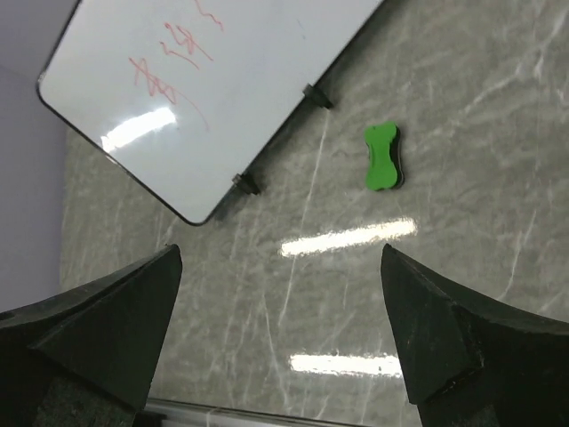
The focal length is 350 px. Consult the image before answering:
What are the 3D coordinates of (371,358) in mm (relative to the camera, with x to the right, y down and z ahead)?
(85, 156, 371)

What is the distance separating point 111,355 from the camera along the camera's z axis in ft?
0.311

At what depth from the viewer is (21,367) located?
64 mm

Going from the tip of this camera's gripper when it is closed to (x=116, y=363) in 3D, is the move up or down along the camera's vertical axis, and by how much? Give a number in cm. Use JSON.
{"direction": "down", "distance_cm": 2.4}

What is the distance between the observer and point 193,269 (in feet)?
1.775

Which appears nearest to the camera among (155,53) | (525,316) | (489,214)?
(525,316)

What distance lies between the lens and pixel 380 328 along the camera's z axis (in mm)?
370

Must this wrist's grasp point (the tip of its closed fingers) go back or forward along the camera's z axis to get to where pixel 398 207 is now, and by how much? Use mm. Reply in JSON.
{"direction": "forward", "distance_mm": 227}

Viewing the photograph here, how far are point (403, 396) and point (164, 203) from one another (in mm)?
383

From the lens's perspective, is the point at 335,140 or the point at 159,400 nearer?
the point at 335,140

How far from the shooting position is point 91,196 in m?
0.752

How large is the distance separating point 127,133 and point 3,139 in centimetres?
52.1

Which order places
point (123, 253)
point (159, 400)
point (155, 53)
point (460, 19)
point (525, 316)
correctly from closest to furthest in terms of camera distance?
1. point (525, 316)
2. point (460, 19)
3. point (155, 53)
4. point (159, 400)
5. point (123, 253)

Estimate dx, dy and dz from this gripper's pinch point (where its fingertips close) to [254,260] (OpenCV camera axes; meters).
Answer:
(-0.045, 0.047, 0.327)

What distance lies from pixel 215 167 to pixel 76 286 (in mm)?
498

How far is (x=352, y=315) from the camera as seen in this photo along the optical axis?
38.9 centimetres

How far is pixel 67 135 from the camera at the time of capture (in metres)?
0.861

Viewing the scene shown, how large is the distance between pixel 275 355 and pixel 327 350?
2.99 inches

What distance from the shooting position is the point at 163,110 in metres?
0.457

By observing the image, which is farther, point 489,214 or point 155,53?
point 155,53

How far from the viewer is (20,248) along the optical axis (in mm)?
755

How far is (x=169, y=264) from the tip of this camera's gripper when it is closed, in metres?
0.045

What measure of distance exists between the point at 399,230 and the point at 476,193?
8.3 cm

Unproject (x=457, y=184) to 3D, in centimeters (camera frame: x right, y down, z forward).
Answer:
(16.5, -2.7, 34.6)

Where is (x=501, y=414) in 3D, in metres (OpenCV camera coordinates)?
(0.041, 0.039, 0.067)

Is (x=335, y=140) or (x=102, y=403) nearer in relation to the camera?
(x=102, y=403)

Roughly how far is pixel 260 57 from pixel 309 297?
293 mm
